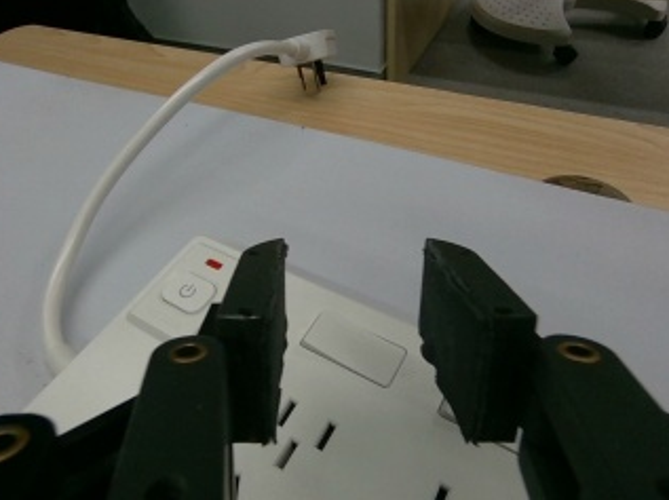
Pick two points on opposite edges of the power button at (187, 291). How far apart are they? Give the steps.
Actual size: about 1.2 cm
Opposite edges: (179, 308), (195, 276)
Size in pixels = sqrt((195 - 179)^2 + (308 - 276)^2) = 36 px
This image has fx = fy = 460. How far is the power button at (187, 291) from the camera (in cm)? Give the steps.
Depth = focal length * actual size / size in pixels = 460 * 1.2 / 36 = 15.3 cm
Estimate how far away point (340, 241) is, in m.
0.199
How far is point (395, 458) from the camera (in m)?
0.114
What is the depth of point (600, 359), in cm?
6.5
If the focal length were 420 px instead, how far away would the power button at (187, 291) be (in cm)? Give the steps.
Depth = focal length * actual size / size in pixels = 420 * 1.2 / 36 = 14.0 cm
